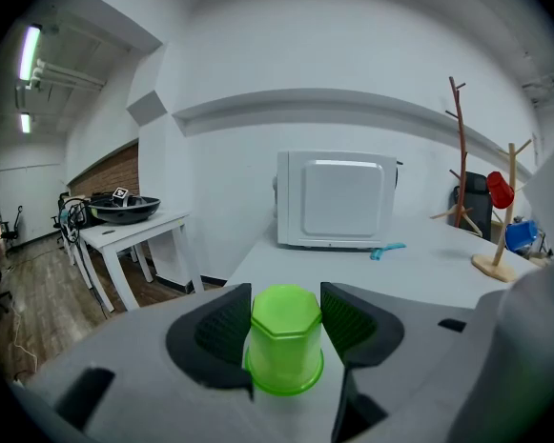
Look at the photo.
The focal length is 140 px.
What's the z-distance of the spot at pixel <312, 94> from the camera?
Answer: Looking through the camera, the spot at pixel <312, 94> is about 26.5 in away.
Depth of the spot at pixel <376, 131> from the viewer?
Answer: From the viewpoint of this photo, the spot at pixel <376, 131> is 28.5 in away.
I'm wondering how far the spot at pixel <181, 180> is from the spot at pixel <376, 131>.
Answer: The distance separating the spot at pixel <376, 131> and the spot at pixel <181, 180> is roughly 58.0 in.
